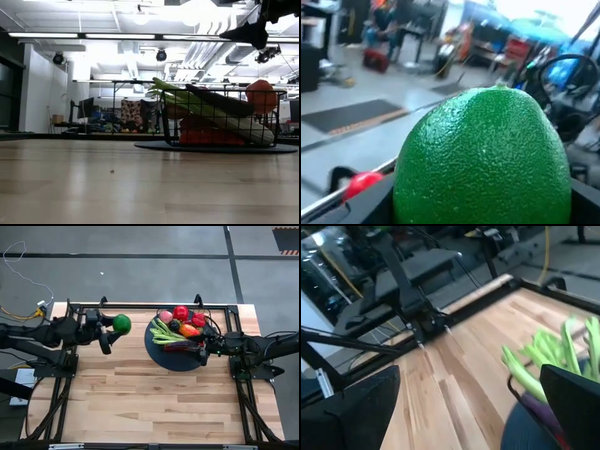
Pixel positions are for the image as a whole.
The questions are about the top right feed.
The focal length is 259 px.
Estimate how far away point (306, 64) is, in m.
3.121
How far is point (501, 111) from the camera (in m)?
0.080
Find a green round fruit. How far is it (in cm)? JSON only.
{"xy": [481, 178], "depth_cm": 7.3}
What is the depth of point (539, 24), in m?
4.873
